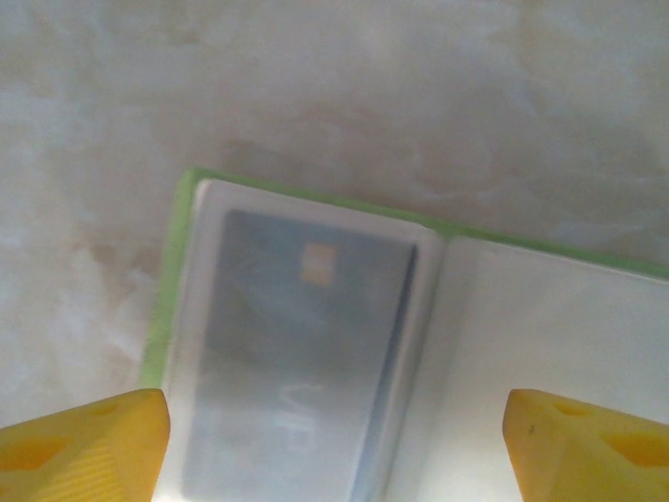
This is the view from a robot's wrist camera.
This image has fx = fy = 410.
Input: Pixel 528,272 nearer to the lens than pixel 266,77?
Output: Yes.
Input: What is the depth value of pixel 609,360?
Output: The depth is 103 mm.
Input: How far are pixel 572,38 and pixel 324,50 from each other?
Output: approx 68 mm
Input: What's the camera depth reading for pixel 572,38?
Output: Maybe 109 mm.
Input: How far from the camera would you say pixel 324,50 is?
Output: Approximately 122 mm.
Input: Please estimate how far pixel 507,379 lies from pixel 528,272.
Output: roughly 28 mm
Input: Judging from the image, how far is pixel 331,257 from pixel 609,360?
Output: I get 76 mm.
